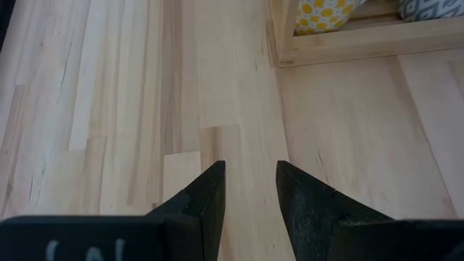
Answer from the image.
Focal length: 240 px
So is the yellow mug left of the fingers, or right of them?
right
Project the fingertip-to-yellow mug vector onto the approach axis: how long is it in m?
0.158
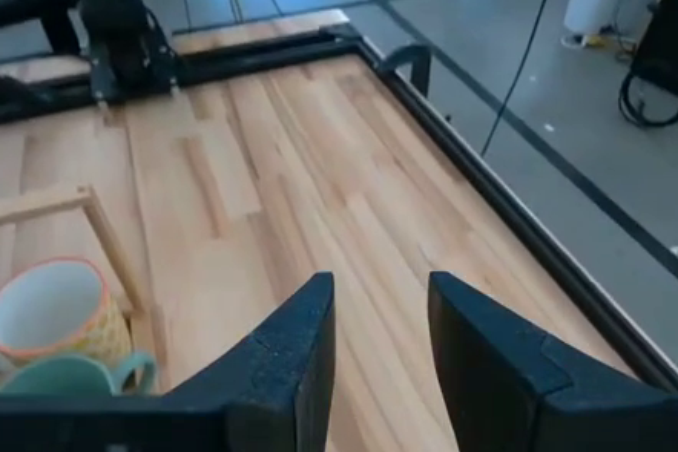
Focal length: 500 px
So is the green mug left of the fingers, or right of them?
left
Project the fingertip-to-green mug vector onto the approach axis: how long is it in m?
0.185
